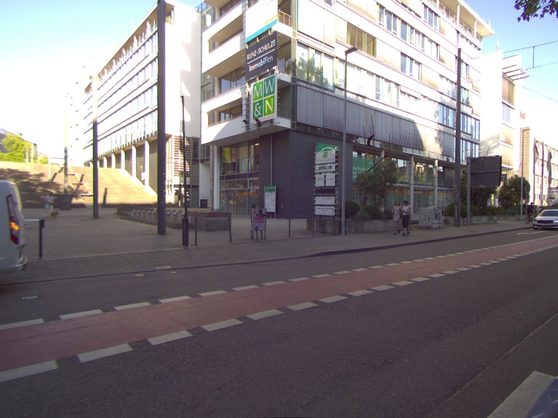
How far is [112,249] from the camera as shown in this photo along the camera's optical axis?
36.3ft

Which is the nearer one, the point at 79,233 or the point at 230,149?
the point at 79,233

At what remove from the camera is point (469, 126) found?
4382cm

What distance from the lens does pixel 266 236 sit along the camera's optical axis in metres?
15.0

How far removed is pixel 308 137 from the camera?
2574cm

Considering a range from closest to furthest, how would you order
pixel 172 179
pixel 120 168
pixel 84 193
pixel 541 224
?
pixel 541 224 < pixel 84 193 < pixel 172 179 < pixel 120 168

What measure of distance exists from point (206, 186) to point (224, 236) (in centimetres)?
3314

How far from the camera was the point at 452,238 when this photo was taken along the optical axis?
16806 mm

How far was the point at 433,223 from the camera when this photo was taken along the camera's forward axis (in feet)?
70.6

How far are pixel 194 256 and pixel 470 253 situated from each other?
8981mm

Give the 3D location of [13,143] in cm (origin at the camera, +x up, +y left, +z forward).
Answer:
(1376, 5802, 7718)

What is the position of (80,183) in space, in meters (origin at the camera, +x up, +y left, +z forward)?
(3.22, 25.63, 45.51)

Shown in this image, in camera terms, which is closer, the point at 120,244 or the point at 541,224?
the point at 120,244

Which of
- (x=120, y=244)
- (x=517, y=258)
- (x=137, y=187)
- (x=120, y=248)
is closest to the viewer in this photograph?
(x=517, y=258)

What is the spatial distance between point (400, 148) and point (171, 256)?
2866 centimetres

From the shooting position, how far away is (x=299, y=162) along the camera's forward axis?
2523 centimetres

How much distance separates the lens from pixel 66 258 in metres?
9.54

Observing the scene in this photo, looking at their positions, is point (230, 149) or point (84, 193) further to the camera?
point (84, 193)

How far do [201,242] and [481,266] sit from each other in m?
9.10

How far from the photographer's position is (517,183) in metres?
34.7

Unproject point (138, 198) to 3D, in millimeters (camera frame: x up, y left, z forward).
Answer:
(1259, 16810, 41889)

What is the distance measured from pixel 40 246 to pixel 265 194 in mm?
16409

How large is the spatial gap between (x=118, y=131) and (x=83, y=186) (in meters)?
15.6
